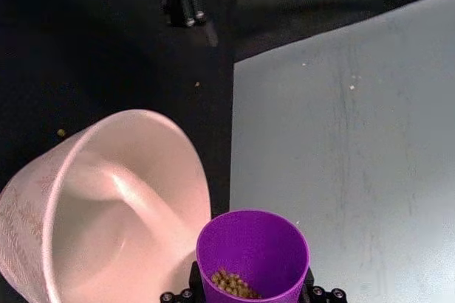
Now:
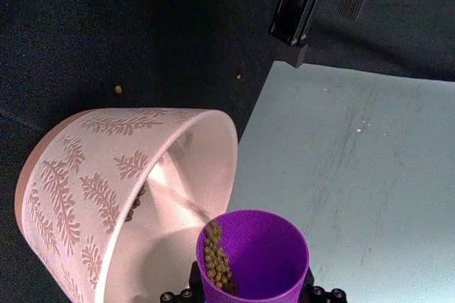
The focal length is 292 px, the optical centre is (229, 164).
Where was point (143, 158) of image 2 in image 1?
[55, 172]
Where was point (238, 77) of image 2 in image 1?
[197, 84]
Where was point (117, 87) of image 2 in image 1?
[60, 131]
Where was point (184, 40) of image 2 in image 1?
[116, 69]
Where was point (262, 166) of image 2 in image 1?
[275, 160]
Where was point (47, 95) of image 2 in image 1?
out of view
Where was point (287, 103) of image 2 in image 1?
[274, 92]
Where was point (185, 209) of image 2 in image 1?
[172, 217]
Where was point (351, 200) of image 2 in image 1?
[373, 156]
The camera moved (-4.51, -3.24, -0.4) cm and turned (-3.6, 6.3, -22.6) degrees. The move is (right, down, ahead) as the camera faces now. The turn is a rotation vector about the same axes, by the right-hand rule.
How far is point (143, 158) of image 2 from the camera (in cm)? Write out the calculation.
Same point in image 1: (55, 172)
Lens distortion: small
Without the rotation = (55, 172) rotated by (3.6, -6.3, 22.6) degrees = (23, 74)
Shift in x = 23 - 143 = -120 px
Pixels from centre = 23 - 229 = -206 px
Depth = (focal length · move right - pixels from centre · move ahead) / shift = (292 · (-4.51) - (-206) · (-0.4)) / (-120) = (-1316.92 - 82.4) / (-120) = -1399.32 / (-120) = 11.7 cm
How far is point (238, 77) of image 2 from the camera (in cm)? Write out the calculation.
Same point in image 1: (197, 84)
Lens distortion: small
Without the rotation = (197, 84) rotated by (3.6, -6.3, 22.6) degrees = (202, 50)
Shift in x = 202 - 238 = -36 px
Pixels from centre = 202 - 229 = -27 px
Depth = (focal length · move right - pixels from centre · move ahead) / shift = (292 · (-4.51) - (-27) · (-0.4)) / (-36) = (-1316.92 - 10.8) / (-36) = -1327.72 / (-36) = 36.9 cm
